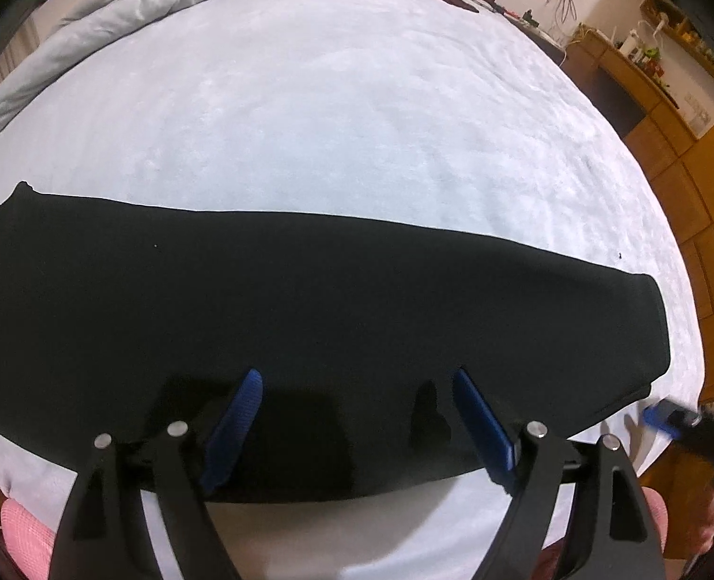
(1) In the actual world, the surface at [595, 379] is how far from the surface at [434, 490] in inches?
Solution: 5.8in
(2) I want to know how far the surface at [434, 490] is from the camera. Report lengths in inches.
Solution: 4.7in
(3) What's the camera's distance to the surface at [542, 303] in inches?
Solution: 6.5in
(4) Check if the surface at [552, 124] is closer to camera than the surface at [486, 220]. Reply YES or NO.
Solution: NO
